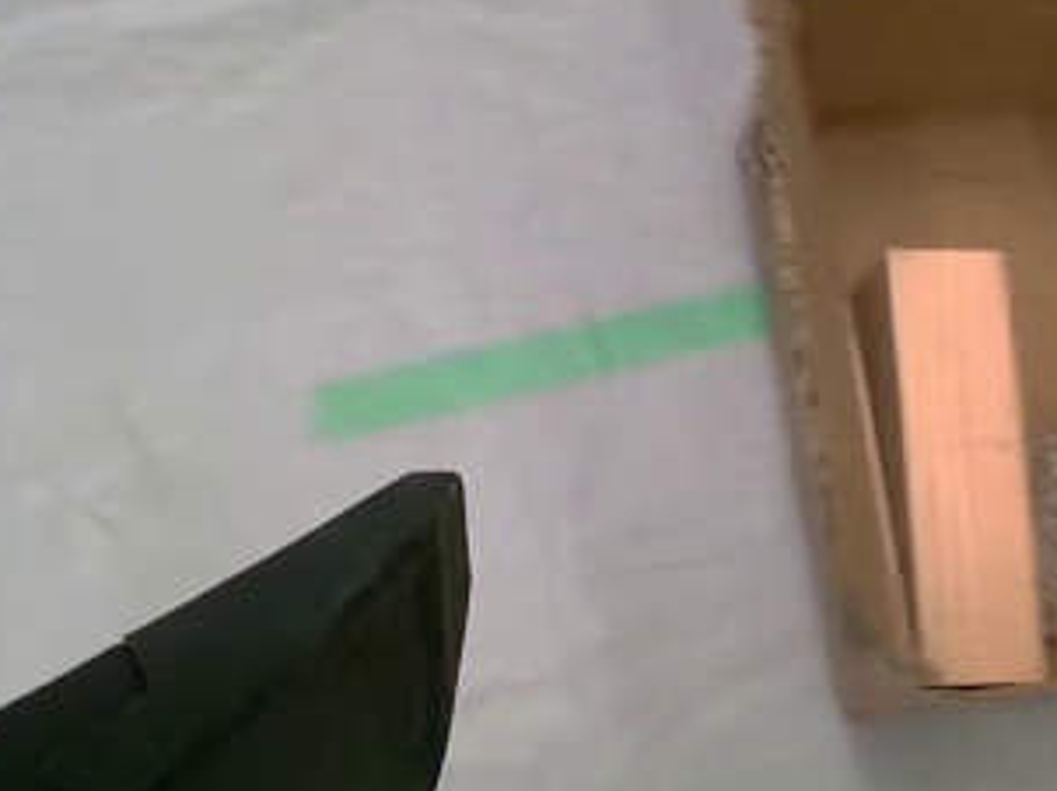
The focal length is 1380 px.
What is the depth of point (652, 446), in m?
0.451
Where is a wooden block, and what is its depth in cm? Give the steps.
Pixel: (932, 309)
Edges: (926, 253), (976, 684)
Size in the image = sqrt((976 - 926)**2 + (684 - 253)**2) = 434 px
True size ~ 12.3 cm
Depth = focal length * true size / size in the image = 1380 * 12.3 / 434 = 39.1 cm
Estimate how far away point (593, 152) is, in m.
0.483
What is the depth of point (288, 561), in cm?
8.6
